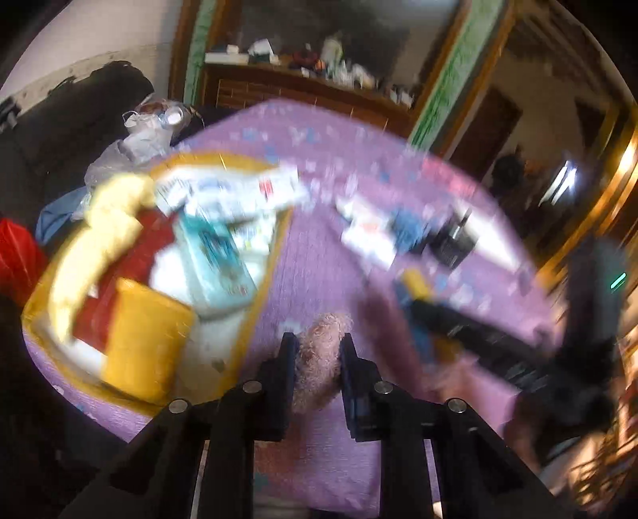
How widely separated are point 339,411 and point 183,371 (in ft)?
0.396

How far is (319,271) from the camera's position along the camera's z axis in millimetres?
258

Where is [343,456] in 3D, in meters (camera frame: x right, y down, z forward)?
(0.021, 0.133, 0.143)

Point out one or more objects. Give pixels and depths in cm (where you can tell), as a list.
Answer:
- purple flowered tablecloth [319,256]: 27.3 cm
- teal packet [215,256]: 16.5 cm
- yellow box [263,280]

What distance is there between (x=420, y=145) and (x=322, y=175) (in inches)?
51.55

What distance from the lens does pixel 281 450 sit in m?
0.137

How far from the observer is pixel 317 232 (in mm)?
297

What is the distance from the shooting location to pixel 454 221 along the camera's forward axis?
325mm

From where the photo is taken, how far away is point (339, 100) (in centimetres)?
102.6

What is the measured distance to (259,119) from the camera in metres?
0.490

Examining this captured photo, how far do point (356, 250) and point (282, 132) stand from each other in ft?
1.180

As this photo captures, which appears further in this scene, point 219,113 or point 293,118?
point 219,113

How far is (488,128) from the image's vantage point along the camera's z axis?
2.875 metres

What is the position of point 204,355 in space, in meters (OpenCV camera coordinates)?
(-0.081, 0.058, 0.160)

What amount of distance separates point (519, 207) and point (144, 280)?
11.454 ft

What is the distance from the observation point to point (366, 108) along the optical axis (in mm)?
1049

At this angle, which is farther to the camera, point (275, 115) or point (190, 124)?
point (190, 124)

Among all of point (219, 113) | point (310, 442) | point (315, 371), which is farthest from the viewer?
point (219, 113)
